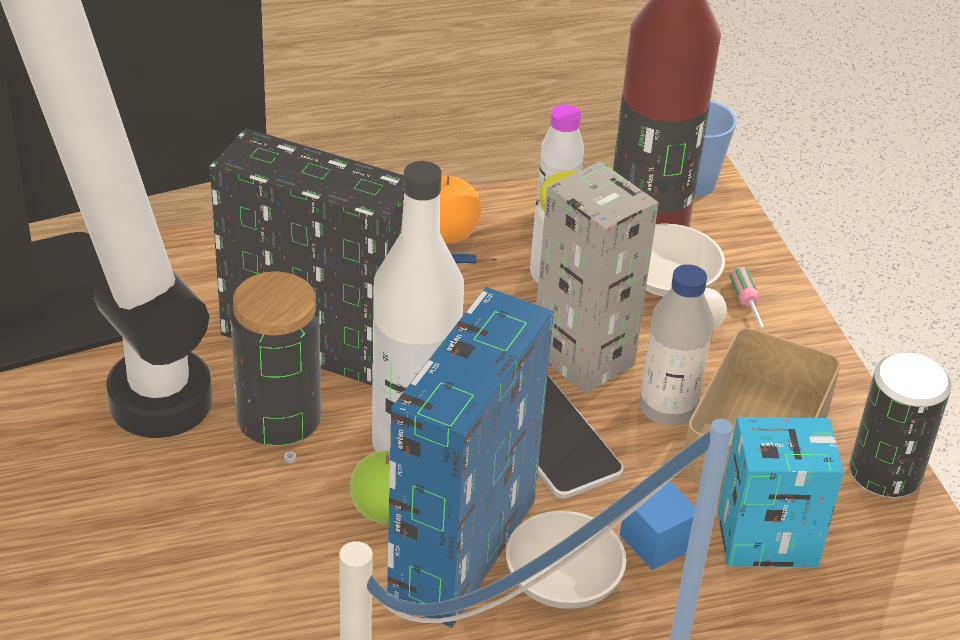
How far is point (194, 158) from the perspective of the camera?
5.465ft

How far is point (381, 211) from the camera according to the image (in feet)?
4.939

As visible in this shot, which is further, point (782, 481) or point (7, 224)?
point (7, 224)

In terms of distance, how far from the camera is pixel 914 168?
11.671 feet

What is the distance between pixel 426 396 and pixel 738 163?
233.5 cm

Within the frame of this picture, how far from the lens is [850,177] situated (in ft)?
11.559

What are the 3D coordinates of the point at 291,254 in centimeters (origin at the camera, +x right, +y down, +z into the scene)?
(-17.0, -5.9, 157.0)

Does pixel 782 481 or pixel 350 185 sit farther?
pixel 350 185

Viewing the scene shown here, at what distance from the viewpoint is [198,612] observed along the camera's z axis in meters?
1.425

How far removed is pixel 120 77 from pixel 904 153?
2.354m

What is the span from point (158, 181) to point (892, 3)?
2760 millimetres

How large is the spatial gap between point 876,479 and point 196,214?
91.9 cm

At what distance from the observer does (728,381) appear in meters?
1.659

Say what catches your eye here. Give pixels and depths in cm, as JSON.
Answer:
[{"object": "jar", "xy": [276, 358], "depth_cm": 149.2}, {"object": "cube", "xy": [660, 527], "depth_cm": 145.8}]

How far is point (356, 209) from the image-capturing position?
1.506 meters

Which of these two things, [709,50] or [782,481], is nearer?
[782,481]

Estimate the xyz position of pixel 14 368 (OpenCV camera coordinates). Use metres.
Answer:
(-0.434, 0.045, 1.626)

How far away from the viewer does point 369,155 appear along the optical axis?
2104 mm
